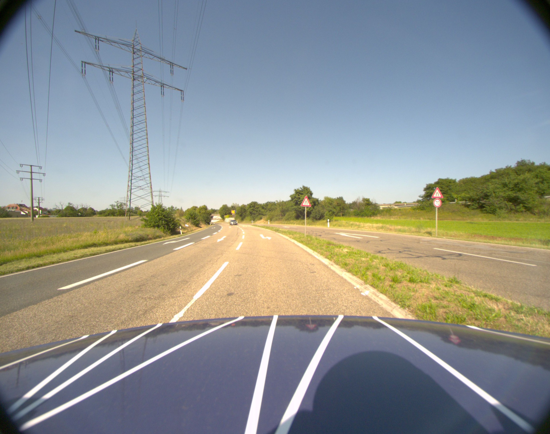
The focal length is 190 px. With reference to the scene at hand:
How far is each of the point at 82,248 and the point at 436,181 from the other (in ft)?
341

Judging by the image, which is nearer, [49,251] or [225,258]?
[225,258]

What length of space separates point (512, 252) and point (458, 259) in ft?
10.9

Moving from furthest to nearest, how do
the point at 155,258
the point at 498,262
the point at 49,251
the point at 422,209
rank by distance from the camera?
the point at 422,209
the point at 49,251
the point at 155,258
the point at 498,262

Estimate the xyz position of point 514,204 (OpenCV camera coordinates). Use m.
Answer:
(47.59, -2.95, 38.55)

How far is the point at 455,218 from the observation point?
1520 inches

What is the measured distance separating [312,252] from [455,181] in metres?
101

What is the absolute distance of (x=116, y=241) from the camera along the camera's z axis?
47.2ft

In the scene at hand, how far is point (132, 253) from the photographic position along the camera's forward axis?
10.7 meters

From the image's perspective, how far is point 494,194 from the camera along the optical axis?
39013 millimetres

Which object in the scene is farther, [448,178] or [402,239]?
[448,178]

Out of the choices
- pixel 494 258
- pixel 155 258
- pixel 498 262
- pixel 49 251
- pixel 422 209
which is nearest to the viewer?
pixel 498 262

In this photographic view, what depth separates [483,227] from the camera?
21.3m

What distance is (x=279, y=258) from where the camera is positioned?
8.01 meters

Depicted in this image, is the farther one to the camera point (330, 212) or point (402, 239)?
point (330, 212)

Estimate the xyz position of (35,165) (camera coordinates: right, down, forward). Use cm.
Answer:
(-6943, -1544, 5587)

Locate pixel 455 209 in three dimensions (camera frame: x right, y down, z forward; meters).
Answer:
(41.13, -2.17, 44.31)

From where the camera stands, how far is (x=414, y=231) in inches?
675

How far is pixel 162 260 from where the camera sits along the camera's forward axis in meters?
8.46

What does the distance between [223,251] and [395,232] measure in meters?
16.3

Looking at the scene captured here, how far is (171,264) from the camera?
7.51m

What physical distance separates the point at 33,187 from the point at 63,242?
7132 centimetres

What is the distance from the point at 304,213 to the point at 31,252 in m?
42.0
